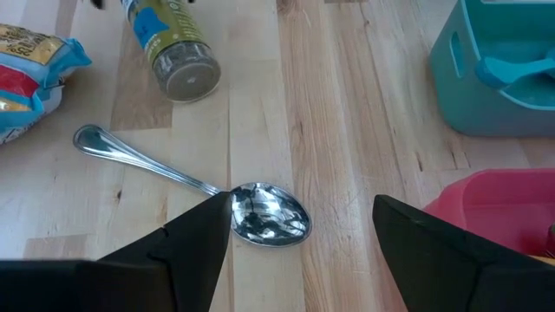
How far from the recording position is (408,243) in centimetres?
8.2

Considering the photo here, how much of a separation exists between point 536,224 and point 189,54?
259 mm

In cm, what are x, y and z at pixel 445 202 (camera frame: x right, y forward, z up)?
(8.4, 14.1, -2.3)

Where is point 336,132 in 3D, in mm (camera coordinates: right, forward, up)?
(44, 212, 18)

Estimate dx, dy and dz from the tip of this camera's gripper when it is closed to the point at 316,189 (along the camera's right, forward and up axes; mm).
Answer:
(16, 88, -4)

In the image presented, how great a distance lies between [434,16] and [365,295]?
0.792 ft

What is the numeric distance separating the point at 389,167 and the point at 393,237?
12.2 cm

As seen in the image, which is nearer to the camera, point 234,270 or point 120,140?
point 234,270

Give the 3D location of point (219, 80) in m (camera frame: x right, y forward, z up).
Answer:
(-0.046, 0.223, 0.061)

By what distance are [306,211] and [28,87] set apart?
0.193m

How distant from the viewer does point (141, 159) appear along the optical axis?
199mm

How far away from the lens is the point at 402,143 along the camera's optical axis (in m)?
0.210

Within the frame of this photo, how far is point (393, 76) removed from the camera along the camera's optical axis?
0.229 metres

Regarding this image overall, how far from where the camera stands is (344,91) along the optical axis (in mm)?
224

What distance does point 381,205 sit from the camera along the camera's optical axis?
0.326 ft

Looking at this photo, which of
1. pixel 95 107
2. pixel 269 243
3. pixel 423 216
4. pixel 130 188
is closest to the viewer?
pixel 423 216

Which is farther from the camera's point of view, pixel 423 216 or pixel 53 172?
pixel 53 172

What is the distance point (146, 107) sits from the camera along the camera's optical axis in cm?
21.5

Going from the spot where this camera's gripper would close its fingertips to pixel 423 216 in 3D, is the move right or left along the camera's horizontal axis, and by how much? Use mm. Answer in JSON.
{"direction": "right", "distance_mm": 34}

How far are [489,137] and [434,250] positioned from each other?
189 millimetres

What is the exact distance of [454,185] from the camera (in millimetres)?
138

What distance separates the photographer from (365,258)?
0.182m

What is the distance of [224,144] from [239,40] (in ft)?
0.312

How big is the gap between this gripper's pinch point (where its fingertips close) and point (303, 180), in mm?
90

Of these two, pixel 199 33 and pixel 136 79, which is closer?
pixel 199 33

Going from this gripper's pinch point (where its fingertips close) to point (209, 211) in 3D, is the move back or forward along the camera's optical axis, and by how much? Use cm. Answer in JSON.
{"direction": "back", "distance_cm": 2.3}

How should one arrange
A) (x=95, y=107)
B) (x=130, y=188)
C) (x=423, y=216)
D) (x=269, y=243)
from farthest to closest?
(x=95, y=107) → (x=130, y=188) → (x=269, y=243) → (x=423, y=216)
